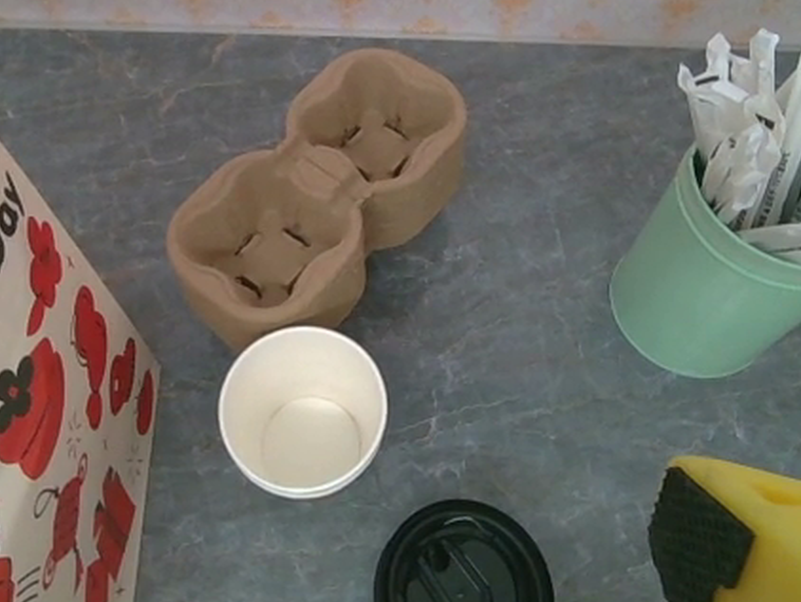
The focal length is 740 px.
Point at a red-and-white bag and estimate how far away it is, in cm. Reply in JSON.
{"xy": [10, 331], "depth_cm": 29.5}
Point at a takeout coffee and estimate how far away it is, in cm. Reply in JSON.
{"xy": [304, 411], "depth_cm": 46.2}
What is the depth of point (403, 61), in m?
0.504
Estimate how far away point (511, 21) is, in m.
0.665
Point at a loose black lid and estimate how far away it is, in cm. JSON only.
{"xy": [464, 589], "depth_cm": 39.7}
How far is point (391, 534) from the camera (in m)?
0.449
